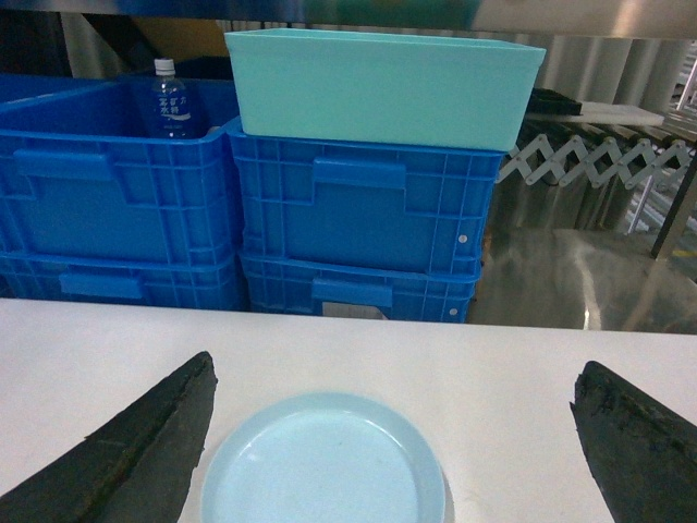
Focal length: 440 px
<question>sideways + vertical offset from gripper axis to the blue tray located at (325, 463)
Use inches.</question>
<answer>1.4 in to the left / 10.0 in down</answer>
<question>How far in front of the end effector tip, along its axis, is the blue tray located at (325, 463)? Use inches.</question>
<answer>6.3 in</answer>
